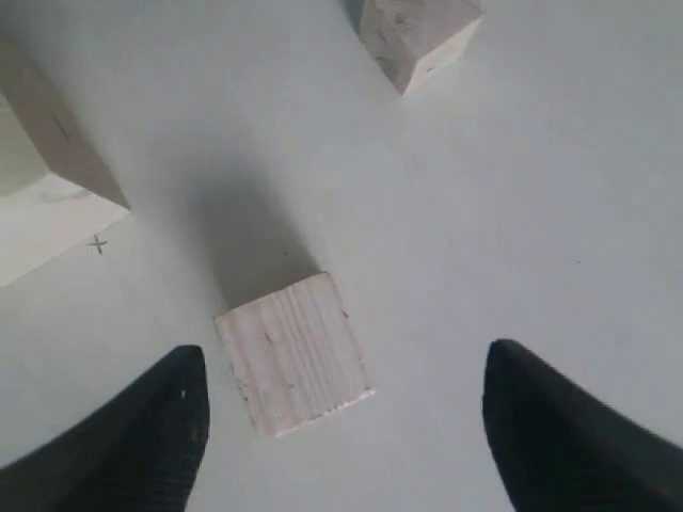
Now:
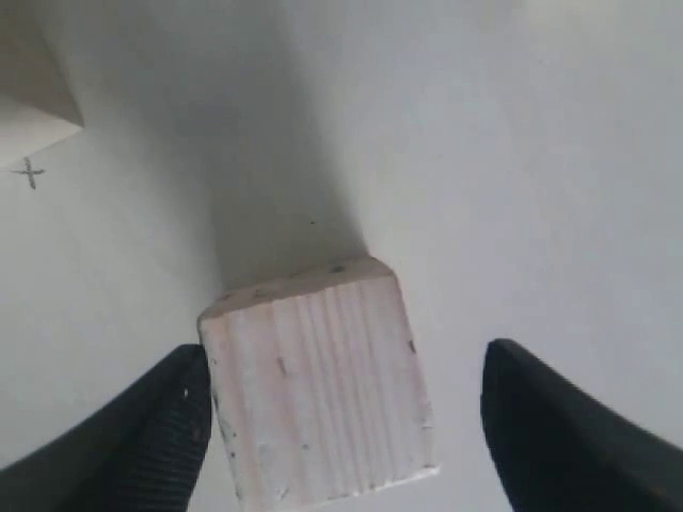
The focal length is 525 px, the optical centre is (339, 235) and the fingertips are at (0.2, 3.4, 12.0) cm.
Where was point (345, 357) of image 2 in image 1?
[305, 327]
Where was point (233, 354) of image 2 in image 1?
[237, 335]
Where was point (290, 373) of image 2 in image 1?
[274, 341]
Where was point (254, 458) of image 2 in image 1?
[260, 398]
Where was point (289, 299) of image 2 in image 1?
[267, 296]
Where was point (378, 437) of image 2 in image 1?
[334, 374]
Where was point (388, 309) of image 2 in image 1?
[327, 293]
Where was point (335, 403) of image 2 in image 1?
[304, 356]
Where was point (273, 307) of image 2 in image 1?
[258, 303]
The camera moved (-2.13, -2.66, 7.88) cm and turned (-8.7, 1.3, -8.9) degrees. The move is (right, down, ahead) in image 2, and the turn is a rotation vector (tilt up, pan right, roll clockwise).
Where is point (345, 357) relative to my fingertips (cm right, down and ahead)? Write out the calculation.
Match in image 1: (305, 327)
Lens distortion: small
Corrected for the turn = (305, 327) rotated by (8.7, -1.3, 8.9) degrees = (286, 240)
Disparity in y = 240 - 357 = -117 px
Pixels from centre = 240 - 235 = 5 px
Depth = (focal length * move down - pixels from centre * move ahead) / disparity = (525 * (-2.66) - 5 * 7.88) / (-117) = (-1396.5 - 39.4) / (-117) = -1435.9 / (-117) = 12.3 cm
Right of the camera = (x - centre x) * depth / focal length = (345 - 339) * 12.3 / 525 = 0.1 cm
Down from the camera = (y - centre y) * depth / focal length = (357 - 235) * 12.3 / 525 = 2.9 cm
From the fingertips = (right, down, depth) - fingertips = (0.1, 2.9, 12.3) - (0.2, 3.4, 12.0) = (-0.1, -0.5, 0.3) cm
Between the fingers? yes
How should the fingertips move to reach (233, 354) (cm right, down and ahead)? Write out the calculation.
Match in image 1: (237, 335)
Lens distortion: small
Corrected for the turn = (237, 335) rotated by (8.7, -1.3, 8.9) degrees = (218, 237)
Disparity in y = 237 - 354 = -117 px
Pixels from centre = 237 - 235 = 2 px
Depth = (focal length * move down - pixels from centre * move ahead) / disparity = (525 * (-2.66) - 2 * 7.88) / (-117) = (-1396.5 - 15.76) / (-117) = -1412.26 / (-117) = 12.1 cm
Right of the camera = (x - centre x) * depth / focal length = (233 - 339) * 12.1 / 525 = -2.4 cm
Down from the camera = (y - centre y) * depth / focal length = (354 - 235) * 12.1 / 525 = 2.7 cm
From the fingertips = (right, down, depth) - fingertips = (-2.4, 2.7, 12.1) - (0.2, 3.4, 12.0) = (-2.6, -0.7, 0.1) cm
Between the fingers? maybe
